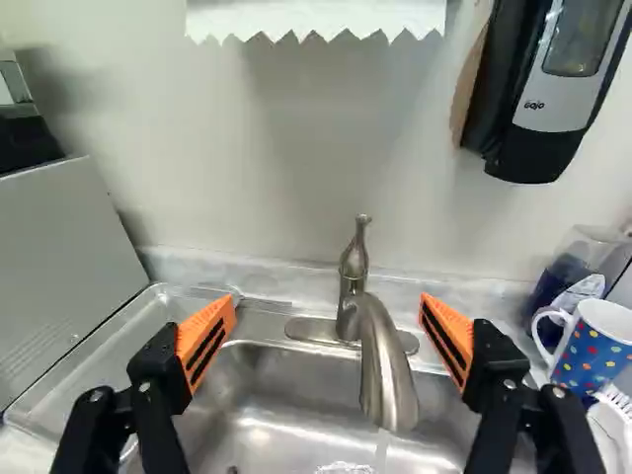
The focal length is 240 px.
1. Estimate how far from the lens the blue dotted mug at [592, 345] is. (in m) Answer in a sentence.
The blue dotted mug at [592, 345] has a depth from the camera of 0.308 meters.
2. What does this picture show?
The picture shows a gripper with two orange-padded fingers positioned in front of a metal sink and faucet.
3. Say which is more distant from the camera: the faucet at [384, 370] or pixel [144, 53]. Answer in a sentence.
Between pixel [144, 53] and the faucet at [384, 370], the one that lies farther from the camera is pixel [144, 53].
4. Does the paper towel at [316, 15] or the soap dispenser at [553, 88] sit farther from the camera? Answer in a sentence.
In this photo, of the paper towel at [316, 15] and the soap dispenser at [553, 88], the more distant one is the soap dispenser.
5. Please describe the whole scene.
A metal sink with a brushed-metal faucet stands against a pale wall, with a dispenser and a white sheet with a jagged edge above it. A mug with colored dots is at the right, and a clear tray and a grey panel are at the left. Two gripper fingers with orange pads extend into view from the lower part of the image.
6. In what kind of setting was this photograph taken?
A sink area with a countertop.
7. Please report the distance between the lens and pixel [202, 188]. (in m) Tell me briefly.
Along the camera's viewing axis, pixel [202, 188] is 0.478 meters out.
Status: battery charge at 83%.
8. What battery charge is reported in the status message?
The reported battery charge is 83%.
